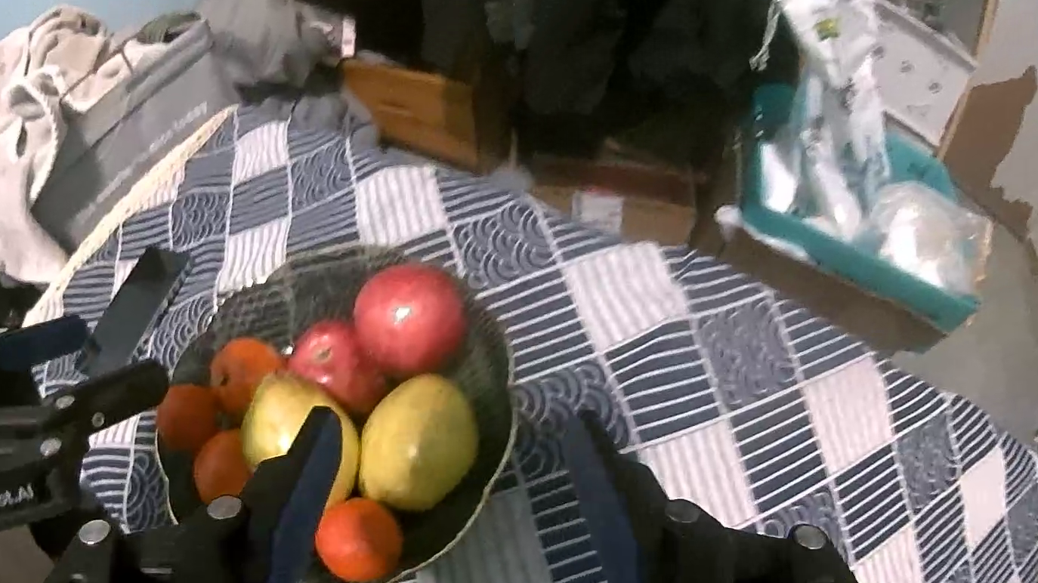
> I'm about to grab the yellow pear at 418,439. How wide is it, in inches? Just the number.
2.4
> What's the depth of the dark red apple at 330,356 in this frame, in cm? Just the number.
27.5
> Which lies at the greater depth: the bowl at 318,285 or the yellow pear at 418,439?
bowl
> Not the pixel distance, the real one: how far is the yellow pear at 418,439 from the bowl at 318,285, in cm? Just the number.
19.4
